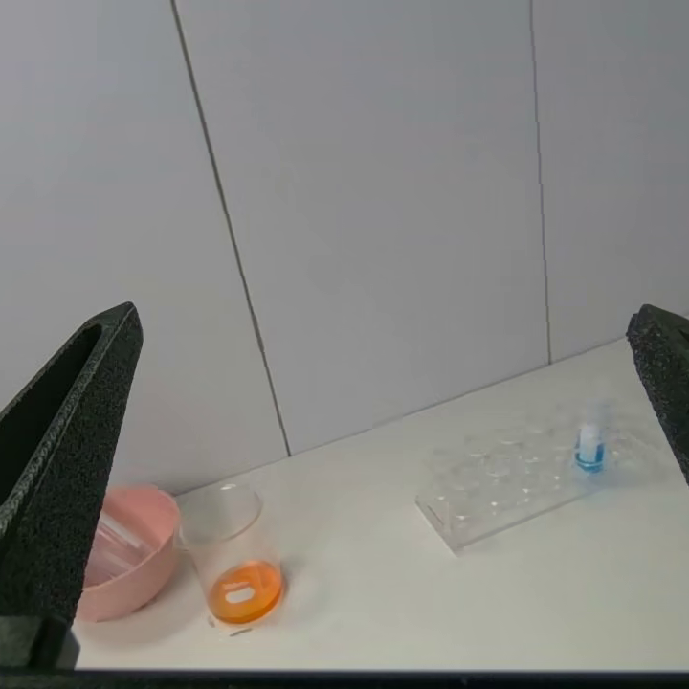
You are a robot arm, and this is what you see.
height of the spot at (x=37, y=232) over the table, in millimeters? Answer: 338
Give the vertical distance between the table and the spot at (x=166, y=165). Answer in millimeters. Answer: 370
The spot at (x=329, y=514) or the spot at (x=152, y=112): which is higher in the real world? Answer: spot at (x=152, y=112)
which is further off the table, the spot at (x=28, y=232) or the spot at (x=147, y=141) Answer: spot at (x=147, y=141)
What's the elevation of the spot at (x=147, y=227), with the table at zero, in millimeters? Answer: 314
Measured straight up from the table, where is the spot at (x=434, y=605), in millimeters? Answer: 0
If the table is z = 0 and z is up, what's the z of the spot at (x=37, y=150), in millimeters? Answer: 411
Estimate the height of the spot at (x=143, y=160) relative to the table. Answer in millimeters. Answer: 380
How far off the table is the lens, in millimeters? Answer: 462
